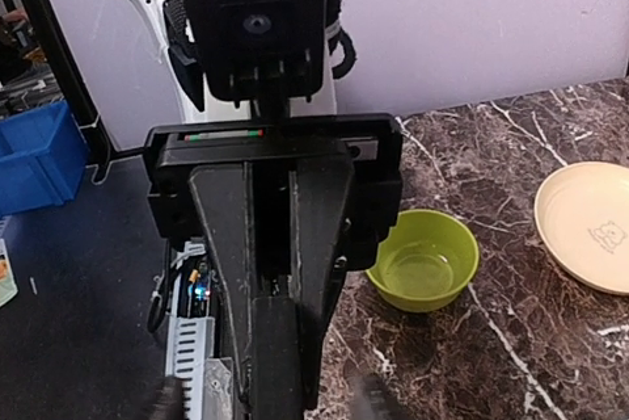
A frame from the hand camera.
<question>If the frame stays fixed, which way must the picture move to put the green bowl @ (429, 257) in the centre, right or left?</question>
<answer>left</answer>
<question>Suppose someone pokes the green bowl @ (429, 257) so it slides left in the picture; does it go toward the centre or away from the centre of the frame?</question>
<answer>toward the centre</answer>
